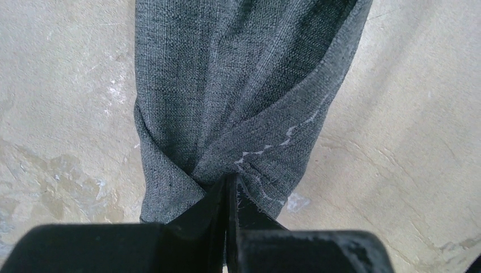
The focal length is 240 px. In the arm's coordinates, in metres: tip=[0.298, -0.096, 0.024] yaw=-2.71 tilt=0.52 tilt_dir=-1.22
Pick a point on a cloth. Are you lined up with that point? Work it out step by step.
Cloth: at (243, 61)
Where the gripper would land: (231, 170)
Gap right in the picture ≈ 0.006 m
Gap up in the picture ≈ 0.069 m
Picture right, in the arm's axes = (cos(yaw), sin(yaw)) = (cos(-2.71), sin(-2.71)) = (-0.908, -0.418)
Picture up, in the arm's axes = (-sin(yaw), cos(yaw)) = (0.418, -0.908)
Move = gap right · picture right + gap up · picture up = 0.006 · (-0.908, -0.418) + 0.069 · (0.418, -0.908) = (0.023, -0.065) m
Target = tip + move = (0.298, -0.096) + (0.023, -0.065) = (0.321, -0.161) m
Distance to move = √(0.023² + (-0.065)²) = 0.069 m
Lined up (within 0.02 m)? 0.069 ≥ 0.02, so no
